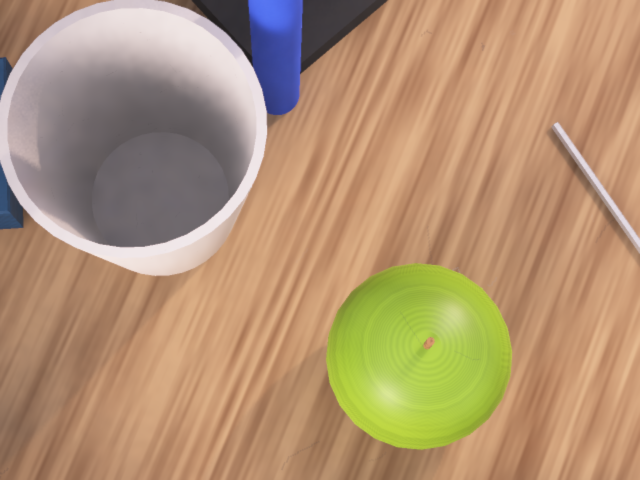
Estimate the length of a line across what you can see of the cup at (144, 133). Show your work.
Actual size ≈ 7.8 cm
Edges: (11, 72), (252, 183)
Size in the image = √((252 − 11)² + (183 − 72)²) = 265 px
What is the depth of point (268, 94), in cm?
47.5
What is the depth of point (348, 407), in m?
0.44
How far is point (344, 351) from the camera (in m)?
0.43
